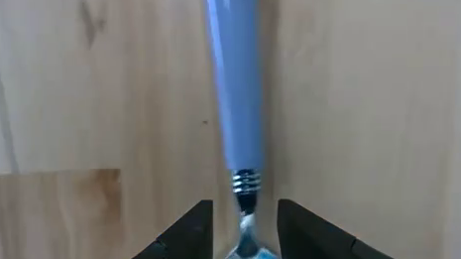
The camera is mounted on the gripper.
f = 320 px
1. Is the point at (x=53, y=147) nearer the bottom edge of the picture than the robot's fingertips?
no
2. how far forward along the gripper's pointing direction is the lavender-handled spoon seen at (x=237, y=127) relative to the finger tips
approx. 0.011 meters
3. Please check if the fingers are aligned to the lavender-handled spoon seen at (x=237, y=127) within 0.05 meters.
yes
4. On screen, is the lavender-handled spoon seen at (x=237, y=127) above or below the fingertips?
above
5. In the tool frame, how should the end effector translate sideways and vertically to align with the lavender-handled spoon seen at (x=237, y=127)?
0.004 meters left; 0.028 meters up
